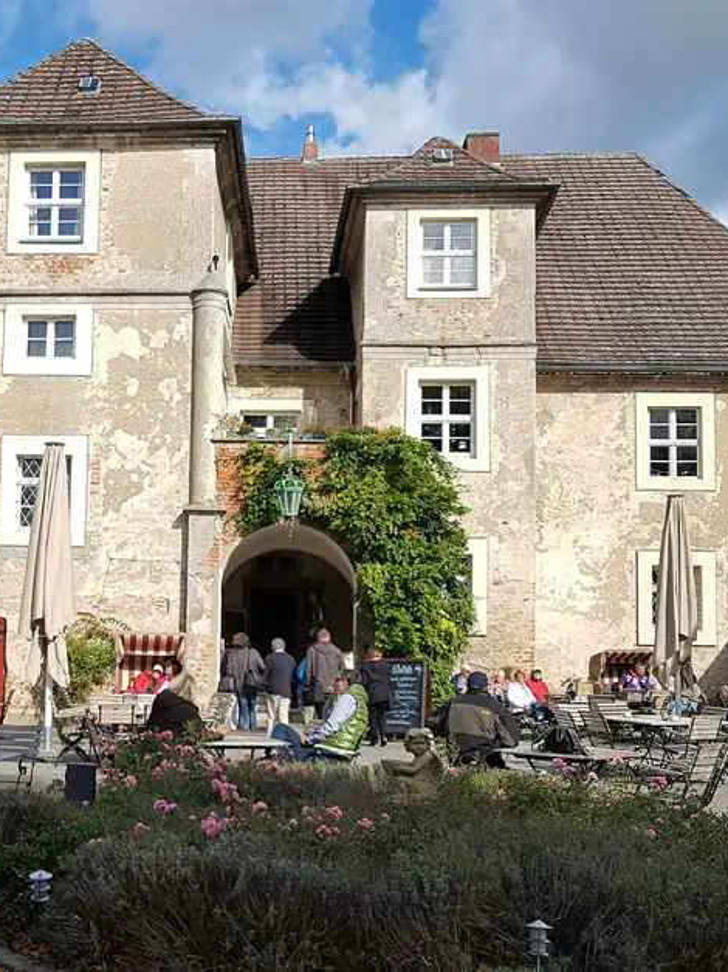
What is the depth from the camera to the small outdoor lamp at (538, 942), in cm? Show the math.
Opposite edges: (538, 919), (538, 971)
True size parallel to the image plane ≈ 24.3 cm
Size in pixels = 971 - 919 = 52 px
Focal length ≈ 1350 px
Depth = focal length × true size / size in pixels = 1350 × 24.3 / 52 = 630.9 cm
